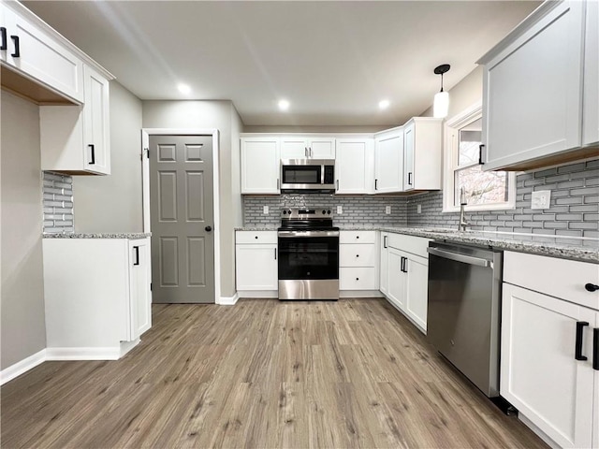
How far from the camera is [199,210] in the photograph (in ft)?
10.2

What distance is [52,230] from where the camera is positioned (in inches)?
76.9

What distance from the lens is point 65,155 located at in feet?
6.10

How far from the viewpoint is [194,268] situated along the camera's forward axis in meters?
3.13

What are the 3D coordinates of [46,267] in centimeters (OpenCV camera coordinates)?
(-186, 31, 188)

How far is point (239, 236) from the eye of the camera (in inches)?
128

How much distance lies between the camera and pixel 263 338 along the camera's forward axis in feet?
7.30

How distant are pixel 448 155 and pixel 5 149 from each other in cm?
381

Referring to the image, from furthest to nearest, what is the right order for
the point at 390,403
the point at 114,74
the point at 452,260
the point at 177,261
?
1. the point at 177,261
2. the point at 114,74
3. the point at 452,260
4. the point at 390,403

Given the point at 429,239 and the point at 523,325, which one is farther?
the point at 429,239

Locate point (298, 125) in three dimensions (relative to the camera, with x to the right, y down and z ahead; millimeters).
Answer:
(-21, -1497, 3873)

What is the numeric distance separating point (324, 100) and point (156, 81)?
1.81m

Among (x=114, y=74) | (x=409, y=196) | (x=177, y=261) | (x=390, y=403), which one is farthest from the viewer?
(x=409, y=196)

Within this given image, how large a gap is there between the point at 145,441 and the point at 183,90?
3.04m

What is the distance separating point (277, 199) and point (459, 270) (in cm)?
267

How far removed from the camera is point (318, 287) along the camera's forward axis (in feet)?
10.6

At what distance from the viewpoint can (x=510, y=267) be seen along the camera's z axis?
4.19 feet

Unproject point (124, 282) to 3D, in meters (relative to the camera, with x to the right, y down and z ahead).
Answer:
(-1.31, 0.44, 1.90)

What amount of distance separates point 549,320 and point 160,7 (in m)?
2.79

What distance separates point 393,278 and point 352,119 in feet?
7.41

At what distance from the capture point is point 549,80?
4.27 ft

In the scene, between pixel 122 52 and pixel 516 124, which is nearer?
pixel 516 124

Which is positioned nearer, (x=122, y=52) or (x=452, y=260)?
(x=452, y=260)
